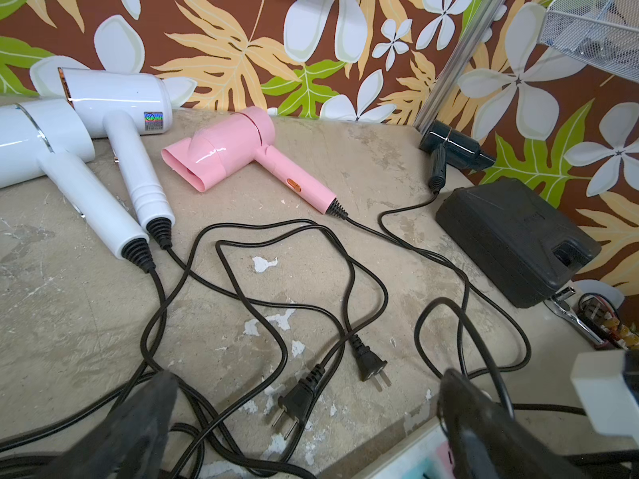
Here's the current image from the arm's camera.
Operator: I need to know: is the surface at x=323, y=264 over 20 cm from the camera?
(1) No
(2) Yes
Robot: (2) Yes
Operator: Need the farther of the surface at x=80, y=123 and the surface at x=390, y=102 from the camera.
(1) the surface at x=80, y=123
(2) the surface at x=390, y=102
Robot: (2) the surface at x=390, y=102
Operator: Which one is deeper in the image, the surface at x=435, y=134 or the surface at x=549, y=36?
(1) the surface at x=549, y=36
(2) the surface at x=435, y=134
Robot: (2) the surface at x=435, y=134
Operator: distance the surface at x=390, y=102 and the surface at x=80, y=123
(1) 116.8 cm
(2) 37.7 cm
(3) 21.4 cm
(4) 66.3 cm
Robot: (4) 66.3 cm
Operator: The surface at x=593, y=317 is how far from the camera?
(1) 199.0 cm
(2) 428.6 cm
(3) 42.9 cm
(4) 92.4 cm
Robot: (3) 42.9 cm
